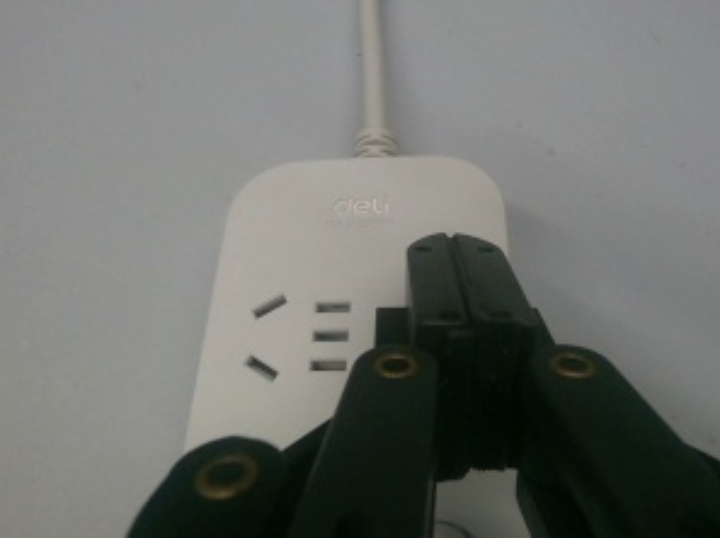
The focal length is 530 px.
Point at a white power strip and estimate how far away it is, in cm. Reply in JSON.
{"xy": [330, 216], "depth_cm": 13.7}
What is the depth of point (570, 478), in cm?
5.9
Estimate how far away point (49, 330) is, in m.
0.157
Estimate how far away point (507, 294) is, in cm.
8.3
